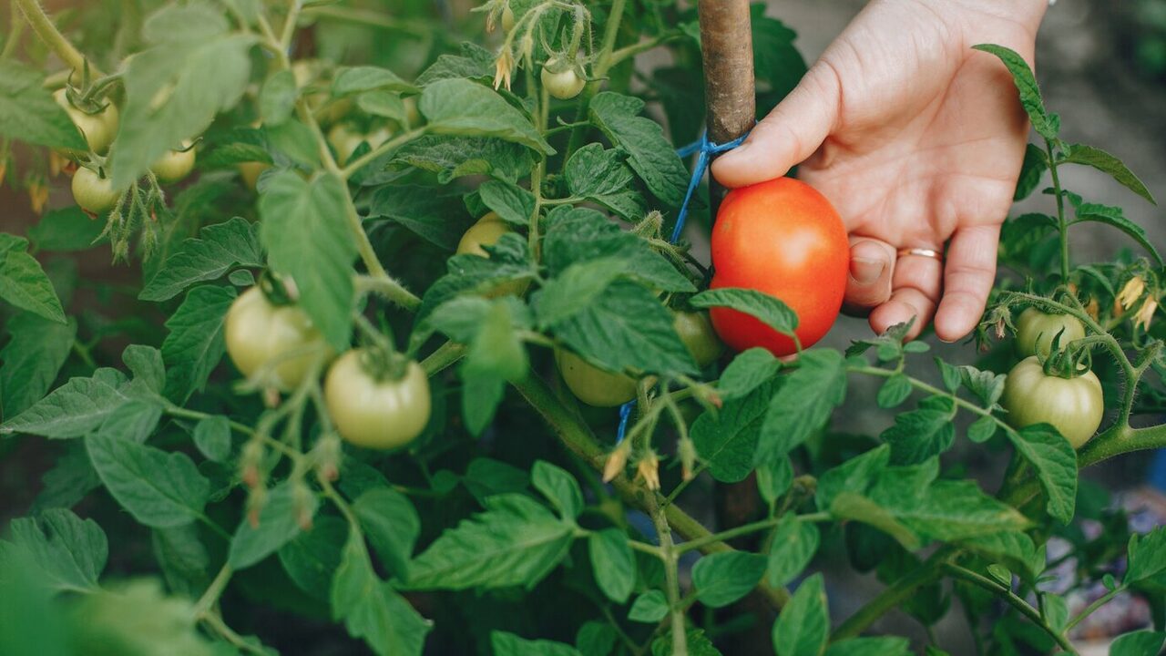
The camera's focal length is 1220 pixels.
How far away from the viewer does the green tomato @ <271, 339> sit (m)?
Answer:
Estimated at 0.485 m.
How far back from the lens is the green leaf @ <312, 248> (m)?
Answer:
About 0.464 m.
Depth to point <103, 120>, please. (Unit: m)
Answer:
Approximately 0.620 m.
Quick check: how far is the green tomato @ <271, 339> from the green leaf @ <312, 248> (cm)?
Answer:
About 4.5 cm.
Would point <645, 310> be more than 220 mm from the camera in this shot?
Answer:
yes
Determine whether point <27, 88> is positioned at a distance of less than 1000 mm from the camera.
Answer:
yes
